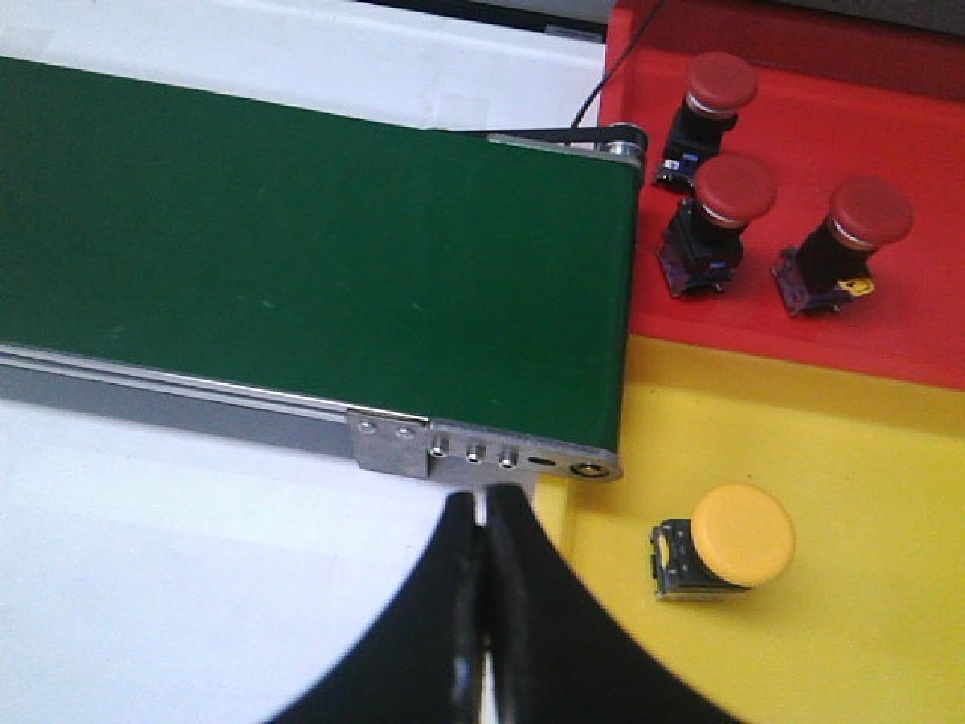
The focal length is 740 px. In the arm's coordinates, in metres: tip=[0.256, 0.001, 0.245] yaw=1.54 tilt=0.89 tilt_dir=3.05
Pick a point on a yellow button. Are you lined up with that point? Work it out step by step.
Yellow button: pixel (742, 531)
Spot straight below the gripper: (456, 699)
Gap right in the image ≈ 0.104 m
Gap up in the image ≈ 0.049 m
Image right, in the arm's axes = (cos(yaw), sin(yaw)) = (cos(1.54), sin(1.54)) = (0.031, 1.000)
Image up, in the arm's axes = (-sin(yaw), cos(yaw)) = (-1.000, 0.031)
Move = gap right × image right + gap up × image up = 0.104 × (0.031, 1.000) + 0.049 × (-1.000, 0.031) = (-0.046, 0.106) m
Target = tip + move = (0.256, 0.001) + (-0.046, 0.106) = (0.210, 0.107) m
Distance to move = √((-0.046)² + 0.106²) = 0.116 m
Lined up (within 0.02 m)? 0.116 ≥ 0.02, so no
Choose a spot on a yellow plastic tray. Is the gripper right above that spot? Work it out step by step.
Yellow plastic tray: pixel (855, 637)
Spot straight below the gripper: (456, 699)
Gap right in the image ≈ 0.178 m
Gap up in the image ≈ 0.026 m
Image right, in the arm's axes = (cos(yaw), sin(yaw)) = (cos(1.54), sin(1.54)) = (0.031, 1.000)
Image up, in the arm's axes = (-sin(yaw), cos(yaw)) = (-1.000, 0.031)
Move = gap right × image right + gap up × image up = 0.178 × (0.031, 1.000) + 0.026 × (-1.000, 0.031) = (-0.020, 0.179) m
Target = tip + move = (0.256, 0.001) + (-0.020, 0.179) = (0.236, 0.180) m
Distance to move = √((-0.020)² + 0.179²) = 0.180 m
Lined up (within 0.02 m)? 0.180 ≥ 0.02, so no
